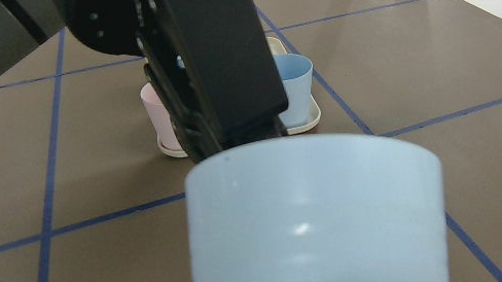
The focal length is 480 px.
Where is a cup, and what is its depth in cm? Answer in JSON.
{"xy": [317, 231], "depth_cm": 13.0}
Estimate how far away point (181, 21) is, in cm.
16.9
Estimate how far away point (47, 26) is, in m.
0.292
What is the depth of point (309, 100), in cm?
64.1
